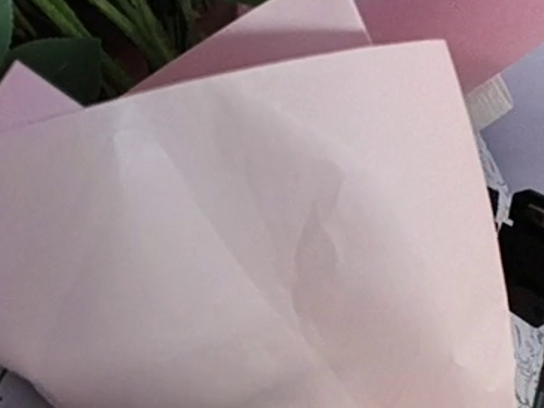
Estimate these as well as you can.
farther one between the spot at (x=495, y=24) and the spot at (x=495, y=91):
the spot at (x=495, y=91)
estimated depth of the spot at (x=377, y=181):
10.3cm
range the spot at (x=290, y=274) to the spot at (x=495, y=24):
32.7cm
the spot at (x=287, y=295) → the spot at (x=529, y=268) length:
22.8cm
